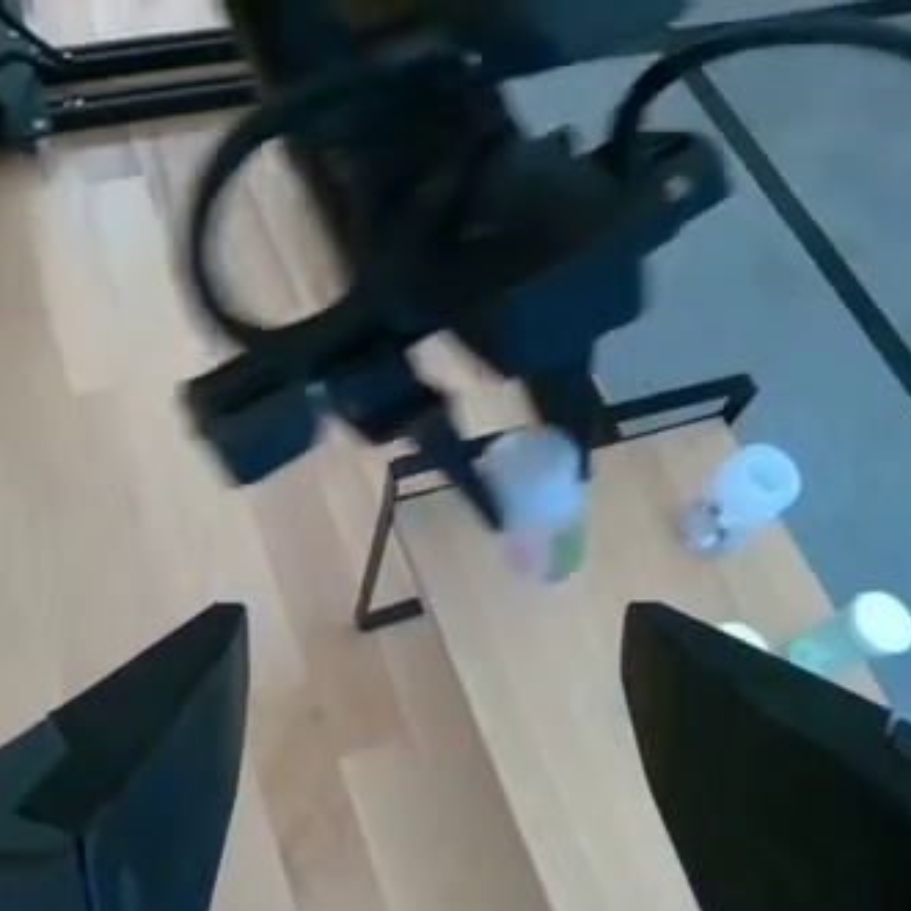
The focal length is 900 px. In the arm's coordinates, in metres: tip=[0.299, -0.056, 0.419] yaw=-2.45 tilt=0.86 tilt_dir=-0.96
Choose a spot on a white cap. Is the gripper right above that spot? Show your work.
White cap: pixel (879, 617)
Where the gripper would land: (288, 902)
Gap right in the image ~ 0.237 m
Gap up in the image ~ 0.098 m
Image right, in the arm's axes = (cos(yaw), sin(yaw)) = (cos(-2.45), sin(-2.45)) = (-0.770, -0.638)
Image up, in the arm's axes = (-sin(yaw), cos(yaw)) = (0.638, -0.770)
Move = gap right * image right + gap up * image up = 0.237 * (-0.770, -0.638) + 0.098 * (0.638, -0.770) = (-0.120, -0.227) m
New position = tip + move = (0.299, -0.056) + (-0.120, -0.227) = (0.179, -0.283) m
Length of the move = sqrt((-0.120)**2 + (-0.227)**2) = 0.257 m
Lined up (within 0.02 m)? 0.257 >= 0.02, so no
